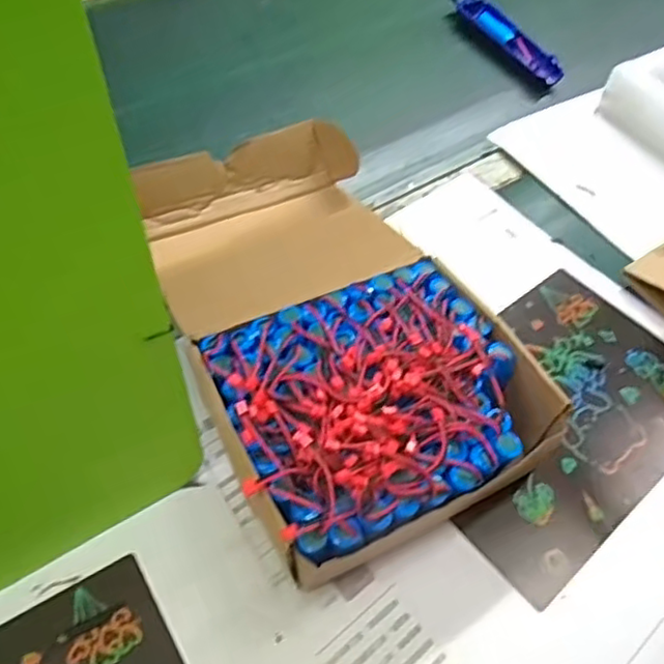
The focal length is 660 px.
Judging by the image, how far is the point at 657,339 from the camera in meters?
0.463

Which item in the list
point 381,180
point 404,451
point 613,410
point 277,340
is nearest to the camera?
point 404,451

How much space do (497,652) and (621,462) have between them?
14.1cm

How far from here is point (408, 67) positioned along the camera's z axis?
0.695 meters

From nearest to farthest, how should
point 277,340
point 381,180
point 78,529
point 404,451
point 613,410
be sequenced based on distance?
point 404,451 → point 277,340 → point 613,410 → point 381,180 → point 78,529

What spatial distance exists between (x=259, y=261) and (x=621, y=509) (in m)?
0.266

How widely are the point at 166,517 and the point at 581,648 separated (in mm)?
223

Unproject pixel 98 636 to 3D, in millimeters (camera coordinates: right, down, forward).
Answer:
(-112, 147, 320)

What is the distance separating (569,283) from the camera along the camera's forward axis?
496 mm

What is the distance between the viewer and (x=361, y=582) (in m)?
0.348

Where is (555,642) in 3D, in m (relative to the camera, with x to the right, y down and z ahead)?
(0.112, 0.155, 0.330)

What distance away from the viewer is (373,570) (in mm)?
352

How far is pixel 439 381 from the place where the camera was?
353mm

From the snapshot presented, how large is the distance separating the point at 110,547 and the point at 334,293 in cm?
18.5

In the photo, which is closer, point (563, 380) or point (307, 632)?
point (307, 632)

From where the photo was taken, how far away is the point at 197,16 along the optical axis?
65.7 centimetres

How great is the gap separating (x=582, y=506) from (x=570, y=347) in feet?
0.378

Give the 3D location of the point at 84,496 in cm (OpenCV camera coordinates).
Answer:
(-24.3, 16.2, 65.2)

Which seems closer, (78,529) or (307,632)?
(307,632)

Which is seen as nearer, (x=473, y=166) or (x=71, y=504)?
(x=473, y=166)

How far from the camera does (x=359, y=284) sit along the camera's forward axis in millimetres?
399

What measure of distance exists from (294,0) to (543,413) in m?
0.566

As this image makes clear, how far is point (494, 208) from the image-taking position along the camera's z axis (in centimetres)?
52.8
